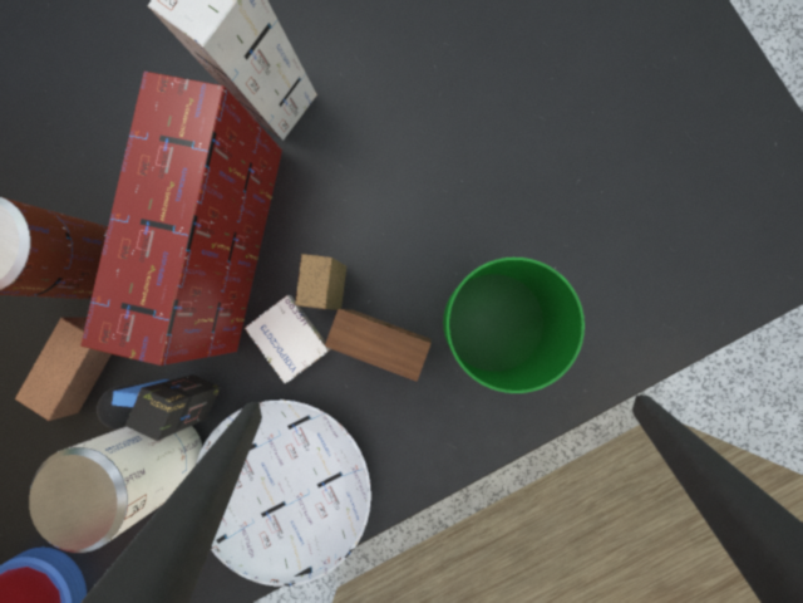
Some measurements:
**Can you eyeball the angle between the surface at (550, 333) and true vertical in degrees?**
0°

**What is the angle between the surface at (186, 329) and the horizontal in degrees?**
90°

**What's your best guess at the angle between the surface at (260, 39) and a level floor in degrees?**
90°

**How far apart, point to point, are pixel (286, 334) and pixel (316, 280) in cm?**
7.8cm

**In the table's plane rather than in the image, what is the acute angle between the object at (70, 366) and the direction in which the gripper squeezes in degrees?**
59°

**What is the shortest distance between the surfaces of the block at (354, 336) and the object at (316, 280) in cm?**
1.0cm

